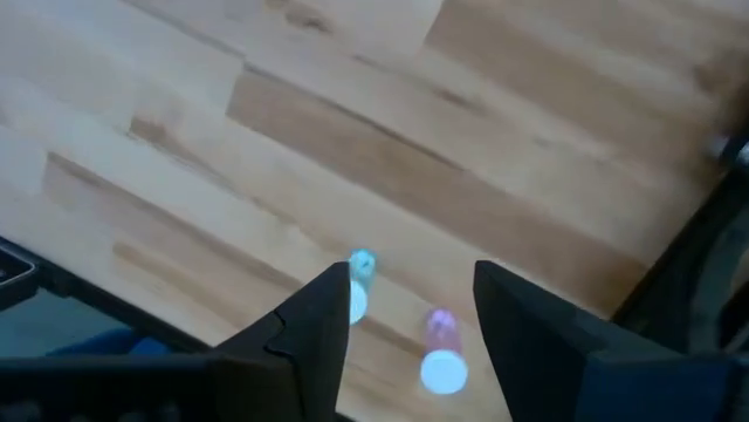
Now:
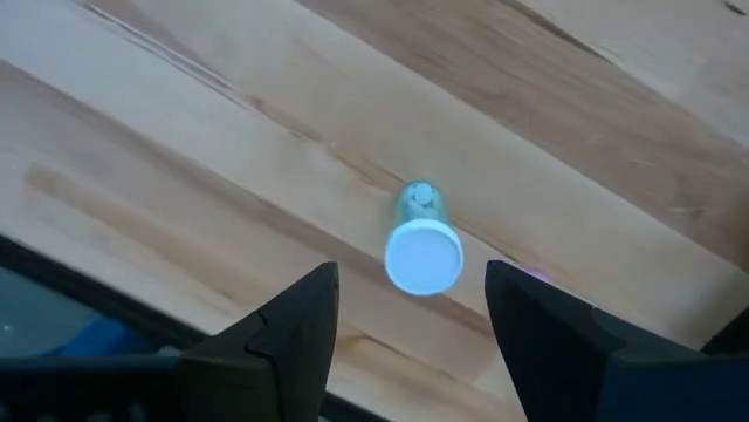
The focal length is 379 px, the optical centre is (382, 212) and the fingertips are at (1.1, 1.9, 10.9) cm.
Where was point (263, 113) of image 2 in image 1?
[259, 206]
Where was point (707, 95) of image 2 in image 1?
[542, 191]
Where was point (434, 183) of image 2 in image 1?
[371, 250]
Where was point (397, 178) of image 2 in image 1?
[346, 247]
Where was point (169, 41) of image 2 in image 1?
[202, 165]
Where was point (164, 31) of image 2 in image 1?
[199, 160]
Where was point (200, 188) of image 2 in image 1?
[219, 253]
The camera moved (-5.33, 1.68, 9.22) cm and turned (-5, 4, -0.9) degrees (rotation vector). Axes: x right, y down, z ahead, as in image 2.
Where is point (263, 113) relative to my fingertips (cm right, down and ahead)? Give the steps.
Same point in image 1: (259, 206)
Lens distortion: small
With the camera's turn undone = (259, 206) rotated by (5, -4, 0.9) degrees = (229, 170)
Shift in y = 170 − 113 = 57 px
Pixels from centre = 170 − 212 = -42 px
Depth = (focal length × move down − pixels from centre × move ahead) ÷ shift = (379 × 1.68 − (-42) × 9.22) ÷ 57 = (636.72 − (-387.24)) ÷ 57 = 1023.96 ÷ 57 = 18.0 cm
Right of the camera = (x − centre x) × depth ÷ focal length = (263 − 382) × 18.0 ÷ 379 = -5.7 cm
Down from the camera = (y − centre y) × depth ÷ focal length = (113 − 212) × 18.0 ÷ 379 = -4.7 cm
From the fingertips = (right, down, depth) − fingertips = (-5.7, -4.7, 18.0) − (1.1, 1.9, 10.9) = (-6.8, -6.6, 7.1) cm
Between the fingers? no
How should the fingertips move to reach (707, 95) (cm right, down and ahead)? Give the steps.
Same point in image 1: (542, 191)
Lens distortion: small
With the camera's turn undone = (542, 191) rotated by (5, -4, 0.9) degrees = (513, 161)
Shift in x = 513 − 707 = -194 px
Pixels from centre = 513 − 382 = 131 px
Depth = (focal length × move right − pixels from centre × move ahead) ÷ shift = (379 × (-5.33) − 131 × 9.22) ÷ (-194) = (-2020.07 − 1207.82) ÷ (-194) = -3227.89 ÷ (-194) = 16.6 cm
Right of the camera ≈ 14.4 cm
Down from the camera ≈ -5.2 cm
From the fingertips = (right, down, depth) − fingertips = (14.4, -5.2, 16.6) − (1.1, 1.9, 10.9) = (13.3, -7.1, 5.7) cm
Between the fingers? no
